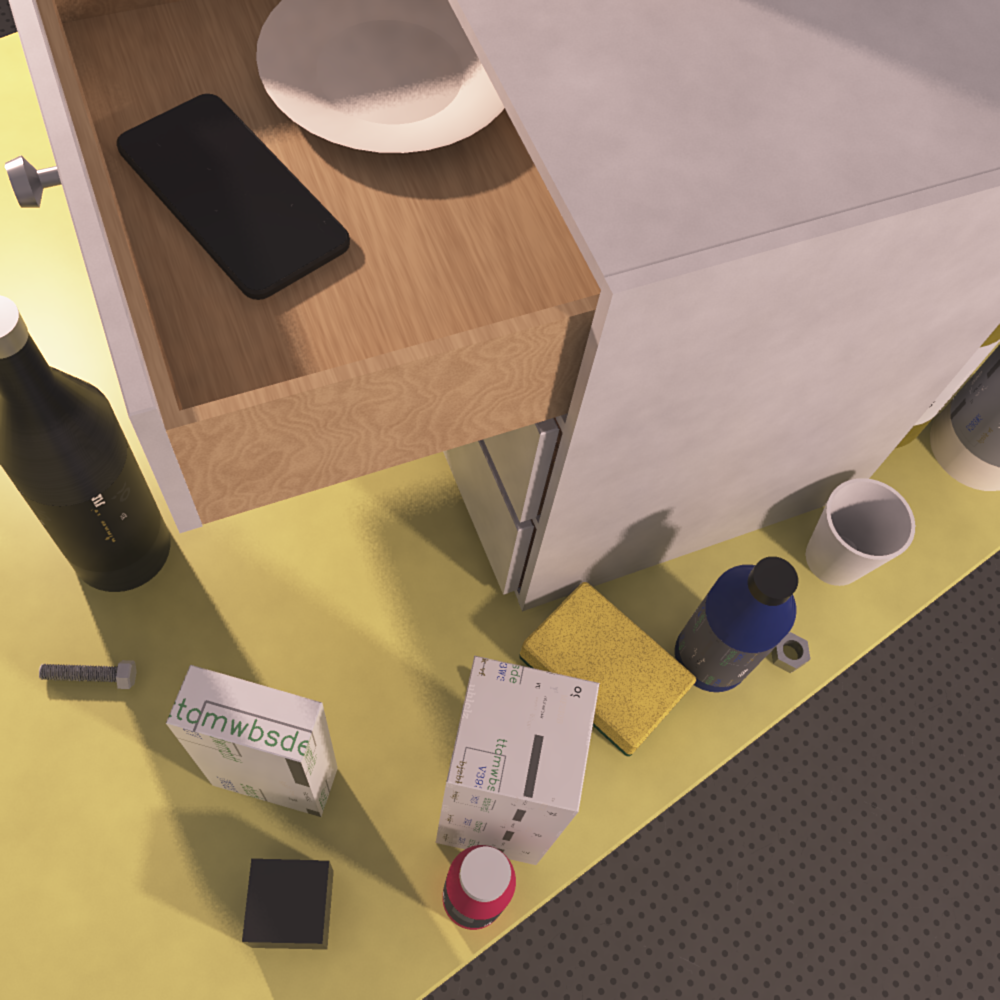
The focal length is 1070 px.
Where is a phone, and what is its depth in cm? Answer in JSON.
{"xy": [233, 195], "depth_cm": 64.4}
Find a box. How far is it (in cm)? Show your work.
Position in the image: (517, 759)
Edges: (454, 749), (583, 777)
Size in the image = sqrt((583 - 454)^2 + (777 - 749)^2) = 132 px
Physical size ≈ 7.2 cm
Depth = focal length * physical size / size in the image = 1070 * 7.2 / 132 = 58.4 cm
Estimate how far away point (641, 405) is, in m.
0.596
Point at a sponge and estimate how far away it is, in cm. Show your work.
Position in the image: (612, 662)
Edges: (548, 617), (663, 718)
Size in the image = sqrt((663 - 548)^2 + (718 - 617)^2) = 153 px
Physical size ≈ 11.2 cm
Depth = focal length * physical size / size in the image = 1070 * 11.2 / 153 = 78.3 cm
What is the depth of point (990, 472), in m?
0.902
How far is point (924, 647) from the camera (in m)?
1.873
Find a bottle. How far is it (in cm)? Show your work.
Position in the image: (478, 887)
Edges: (449, 868), (506, 906)
Size in the image = sqrt((506 - 449)^2 + (906 - 868)^2) = 69 px
Physical size ≈ 4.2 cm
Depth = focal length * physical size / size in the image = 1070 * 4.2 / 69 = 65.1 cm
